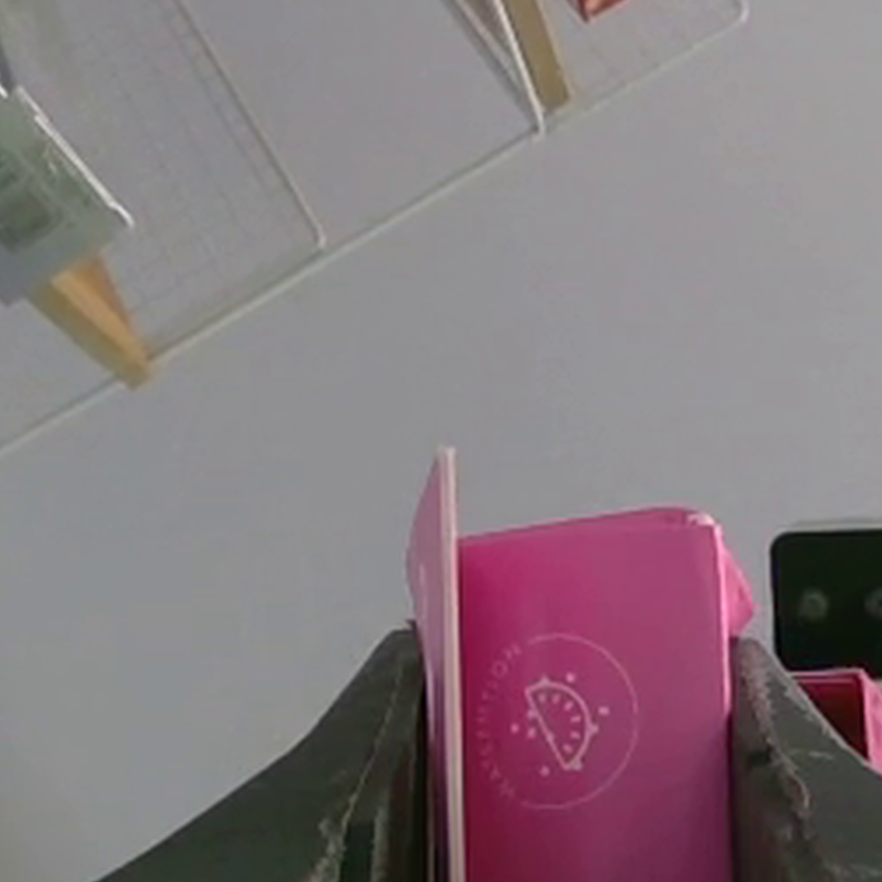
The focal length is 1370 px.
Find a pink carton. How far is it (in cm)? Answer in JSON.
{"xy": [572, 638], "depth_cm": 12.6}
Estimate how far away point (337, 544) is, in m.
0.677
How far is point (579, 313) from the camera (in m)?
0.677
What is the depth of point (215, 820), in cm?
9.5
